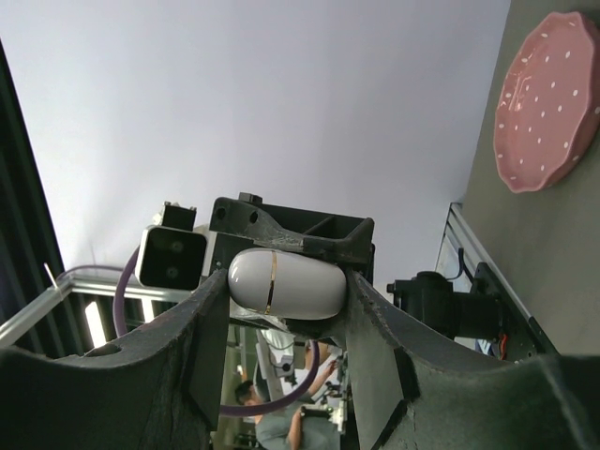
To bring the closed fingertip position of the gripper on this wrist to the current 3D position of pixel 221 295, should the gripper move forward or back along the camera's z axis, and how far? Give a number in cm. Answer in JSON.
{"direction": "back", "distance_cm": 3.0}

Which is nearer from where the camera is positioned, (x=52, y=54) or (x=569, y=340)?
(x=569, y=340)

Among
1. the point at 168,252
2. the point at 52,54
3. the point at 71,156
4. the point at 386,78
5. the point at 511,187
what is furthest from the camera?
the point at 71,156

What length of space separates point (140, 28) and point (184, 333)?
0.759 meters

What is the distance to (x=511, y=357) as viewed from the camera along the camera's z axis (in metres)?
0.452

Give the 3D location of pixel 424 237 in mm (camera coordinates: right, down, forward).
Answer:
(271, 21, 798)

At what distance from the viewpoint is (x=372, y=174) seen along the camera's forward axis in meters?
0.749

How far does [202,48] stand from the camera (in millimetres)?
678

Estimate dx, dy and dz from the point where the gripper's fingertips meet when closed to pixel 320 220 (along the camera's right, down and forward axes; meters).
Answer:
(0.016, -0.024, 0.067)

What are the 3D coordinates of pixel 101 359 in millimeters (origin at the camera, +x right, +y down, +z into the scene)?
(-35, 23, 64)

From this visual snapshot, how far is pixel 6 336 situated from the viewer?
785mm

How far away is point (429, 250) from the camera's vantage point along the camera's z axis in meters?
0.811

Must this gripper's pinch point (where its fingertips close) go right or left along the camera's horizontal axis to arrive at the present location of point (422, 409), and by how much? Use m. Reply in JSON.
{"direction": "right", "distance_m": 0.023}

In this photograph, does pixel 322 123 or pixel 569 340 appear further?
pixel 322 123

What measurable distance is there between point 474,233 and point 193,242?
1.738 ft

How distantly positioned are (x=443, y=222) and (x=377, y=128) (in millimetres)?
248

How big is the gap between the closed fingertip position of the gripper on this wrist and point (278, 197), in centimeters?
65.3

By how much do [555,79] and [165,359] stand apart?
49.7cm

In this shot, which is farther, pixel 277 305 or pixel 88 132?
pixel 88 132

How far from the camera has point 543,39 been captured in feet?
1.408

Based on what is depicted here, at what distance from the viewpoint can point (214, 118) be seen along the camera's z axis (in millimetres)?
734

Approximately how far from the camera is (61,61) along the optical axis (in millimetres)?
717

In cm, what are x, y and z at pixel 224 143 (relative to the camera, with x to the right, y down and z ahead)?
(-15.5, -17.3, 75.5)

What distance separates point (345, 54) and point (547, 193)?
1.360 feet

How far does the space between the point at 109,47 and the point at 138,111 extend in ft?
0.404

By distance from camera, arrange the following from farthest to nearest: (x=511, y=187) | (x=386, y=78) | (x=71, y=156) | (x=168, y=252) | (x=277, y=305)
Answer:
1. (x=71, y=156)
2. (x=386, y=78)
3. (x=511, y=187)
4. (x=168, y=252)
5. (x=277, y=305)

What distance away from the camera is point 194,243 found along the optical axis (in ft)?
0.853
